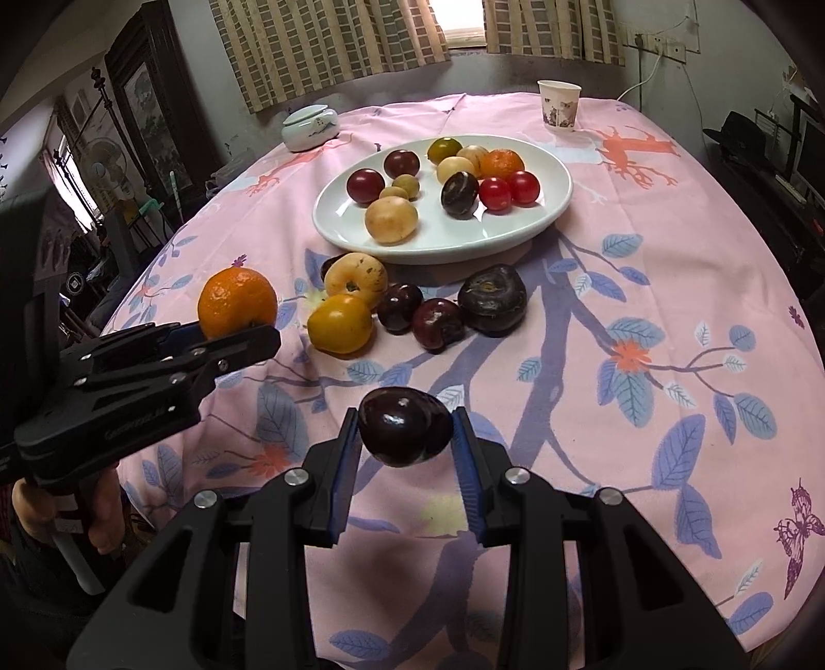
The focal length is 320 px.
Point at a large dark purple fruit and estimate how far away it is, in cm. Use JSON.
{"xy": [399, 303], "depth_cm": 20.1}
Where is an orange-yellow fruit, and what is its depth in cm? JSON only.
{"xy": [238, 299], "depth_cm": 14.2}
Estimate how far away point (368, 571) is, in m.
0.103
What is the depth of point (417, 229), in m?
0.274
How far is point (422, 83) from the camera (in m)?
0.932
